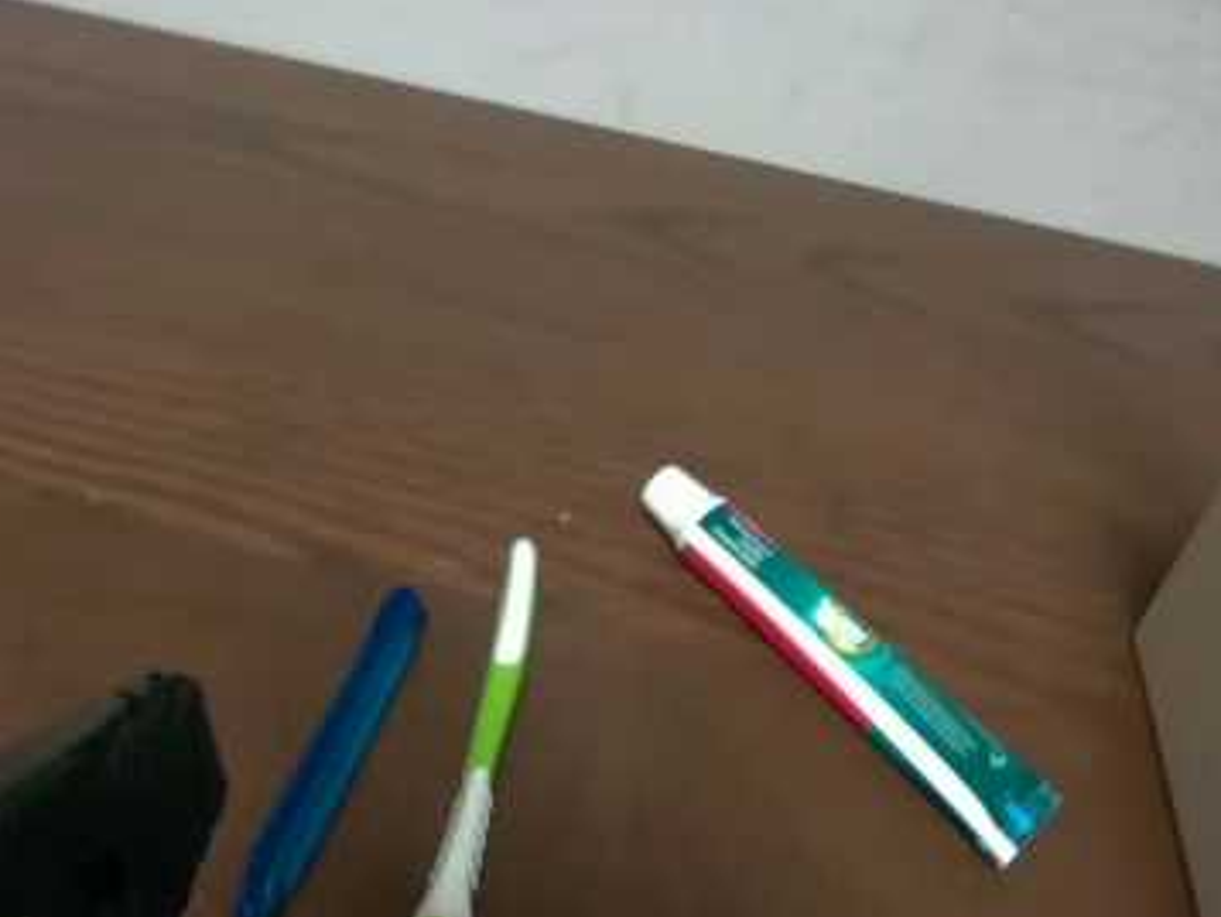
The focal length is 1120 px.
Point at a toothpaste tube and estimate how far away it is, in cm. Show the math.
Pixel: (976, 778)
Opposite edges: (660, 471), (1032, 834)
Size in pixels = sqrt((1032 - 660)^2 + (834 - 471)^2) = 520 px
Actual size: about 14.5 cm
Distance from the camera = focal length * actual size / size in pixels = 1120 * 14.5 / 520 = 31.2 cm
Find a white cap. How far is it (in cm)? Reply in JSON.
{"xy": [675, 497], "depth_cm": 34.2}
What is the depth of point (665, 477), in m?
0.349
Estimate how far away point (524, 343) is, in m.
0.427
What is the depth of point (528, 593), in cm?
31.2
